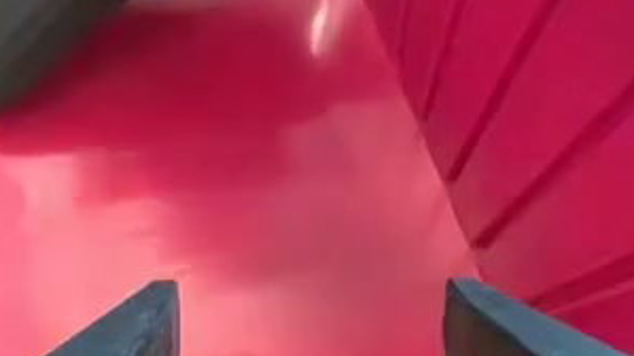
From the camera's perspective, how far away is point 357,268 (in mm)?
307

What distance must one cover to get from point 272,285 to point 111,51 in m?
0.143

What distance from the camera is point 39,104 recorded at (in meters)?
0.333

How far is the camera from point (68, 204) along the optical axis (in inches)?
12.52

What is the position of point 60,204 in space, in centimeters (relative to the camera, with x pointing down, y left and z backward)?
(1.3, 12.3, -31.8)

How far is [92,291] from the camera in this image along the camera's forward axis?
30.6 cm

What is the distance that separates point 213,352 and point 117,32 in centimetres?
16.7

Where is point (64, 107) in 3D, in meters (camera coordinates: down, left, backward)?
(-0.035, 0.126, -0.332)

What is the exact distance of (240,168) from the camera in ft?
1.052

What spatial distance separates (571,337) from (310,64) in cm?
26.3

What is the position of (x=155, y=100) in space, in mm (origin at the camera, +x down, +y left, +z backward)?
(-38, 79, -332)

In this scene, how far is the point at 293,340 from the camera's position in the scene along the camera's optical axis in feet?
0.979

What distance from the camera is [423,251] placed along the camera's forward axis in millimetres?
308

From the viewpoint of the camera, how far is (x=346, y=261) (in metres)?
0.308

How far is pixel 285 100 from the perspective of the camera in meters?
0.330

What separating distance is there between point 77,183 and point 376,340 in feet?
0.514

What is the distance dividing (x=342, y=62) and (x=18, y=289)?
187 mm

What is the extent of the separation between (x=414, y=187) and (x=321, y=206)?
0.043 meters
